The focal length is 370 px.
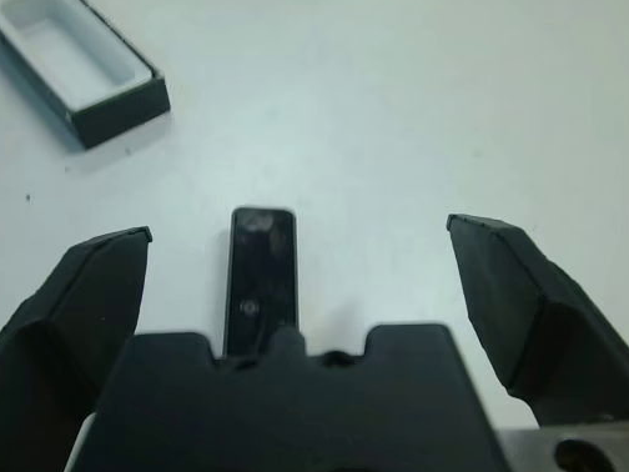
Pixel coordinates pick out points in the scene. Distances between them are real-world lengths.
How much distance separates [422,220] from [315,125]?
0.078 metres

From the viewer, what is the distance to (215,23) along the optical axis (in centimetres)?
23.5

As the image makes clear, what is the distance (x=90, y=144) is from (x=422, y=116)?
0.587 ft

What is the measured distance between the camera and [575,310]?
0.072 m

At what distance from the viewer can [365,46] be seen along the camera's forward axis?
0.246m

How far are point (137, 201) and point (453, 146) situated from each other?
169 mm

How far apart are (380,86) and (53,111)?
0.592 ft

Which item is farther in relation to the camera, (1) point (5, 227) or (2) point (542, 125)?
(2) point (542, 125)

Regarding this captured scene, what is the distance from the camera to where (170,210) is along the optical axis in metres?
0.168

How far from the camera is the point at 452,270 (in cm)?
17.5

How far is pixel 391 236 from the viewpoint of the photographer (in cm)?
17.9

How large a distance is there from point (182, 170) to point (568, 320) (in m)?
0.162

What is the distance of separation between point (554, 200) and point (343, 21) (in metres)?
0.174

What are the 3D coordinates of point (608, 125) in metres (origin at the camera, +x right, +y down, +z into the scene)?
(0.187, -0.070, 0.243)

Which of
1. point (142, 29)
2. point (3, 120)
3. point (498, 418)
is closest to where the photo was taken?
point (498, 418)

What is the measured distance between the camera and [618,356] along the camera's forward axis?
64 mm

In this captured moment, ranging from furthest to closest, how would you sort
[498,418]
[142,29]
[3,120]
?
[142,29]
[3,120]
[498,418]

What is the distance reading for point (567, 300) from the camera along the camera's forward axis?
0.074 meters

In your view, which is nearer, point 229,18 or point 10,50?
point 10,50

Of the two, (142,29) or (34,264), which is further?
(142,29)

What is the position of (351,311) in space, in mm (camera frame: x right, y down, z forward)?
(16, 32, 157)

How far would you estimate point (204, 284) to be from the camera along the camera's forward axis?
153 mm

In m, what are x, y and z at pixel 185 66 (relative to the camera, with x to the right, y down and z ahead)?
(-0.075, -0.098, 0.213)
